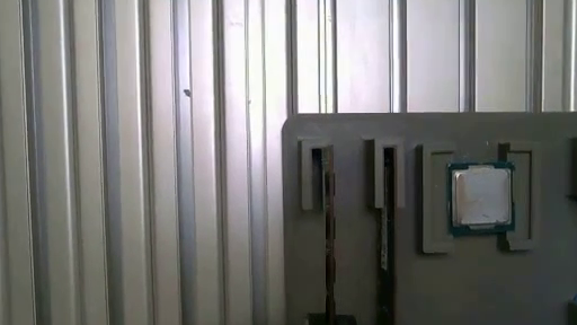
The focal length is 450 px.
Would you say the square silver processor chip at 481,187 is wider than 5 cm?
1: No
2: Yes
1: No
